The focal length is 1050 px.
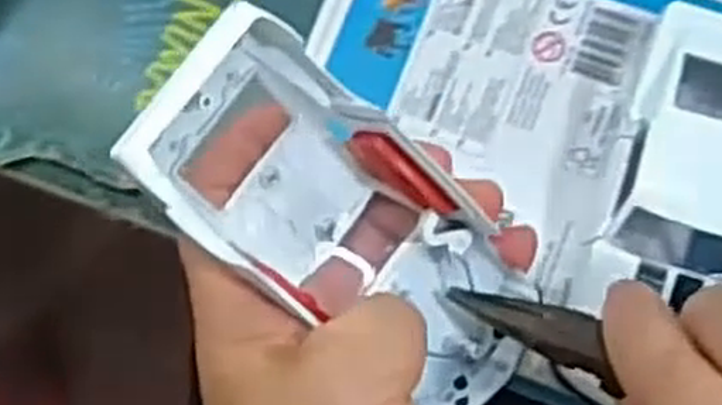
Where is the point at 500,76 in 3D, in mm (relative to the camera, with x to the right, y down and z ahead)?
(48, -43, 372)

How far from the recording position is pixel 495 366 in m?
0.307

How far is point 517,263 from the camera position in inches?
12.12

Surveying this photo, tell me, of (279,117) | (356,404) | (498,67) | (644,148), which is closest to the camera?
(356,404)

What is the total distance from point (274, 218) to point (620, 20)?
0.157 m

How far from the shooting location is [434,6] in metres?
0.378

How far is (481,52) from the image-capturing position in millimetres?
373

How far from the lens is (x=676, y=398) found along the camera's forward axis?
24.9 centimetres

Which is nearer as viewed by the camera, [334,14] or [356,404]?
[356,404]

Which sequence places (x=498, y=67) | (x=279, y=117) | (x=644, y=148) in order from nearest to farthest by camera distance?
1. (x=279, y=117)
2. (x=644, y=148)
3. (x=498, y=67)

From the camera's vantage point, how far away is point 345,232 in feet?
0.983

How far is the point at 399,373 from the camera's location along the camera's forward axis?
10.20 inches

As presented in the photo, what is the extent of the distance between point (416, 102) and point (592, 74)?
61mm

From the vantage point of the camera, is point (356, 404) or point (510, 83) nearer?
point (356, 404)

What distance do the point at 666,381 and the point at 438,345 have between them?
3.00 inches

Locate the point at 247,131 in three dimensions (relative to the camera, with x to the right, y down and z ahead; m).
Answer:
(-0.031, -0.019, 0.282)

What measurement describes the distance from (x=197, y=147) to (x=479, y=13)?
14.7 centimetres

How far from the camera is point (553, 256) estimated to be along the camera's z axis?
1.182 feet

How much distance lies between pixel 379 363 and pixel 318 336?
0.055 ft

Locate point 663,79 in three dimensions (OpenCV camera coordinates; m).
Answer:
(0.095, -0.039, 0.345)

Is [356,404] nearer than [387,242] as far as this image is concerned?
Yes

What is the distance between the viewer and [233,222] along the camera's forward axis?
0.922 ft

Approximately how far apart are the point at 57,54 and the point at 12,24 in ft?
0.071
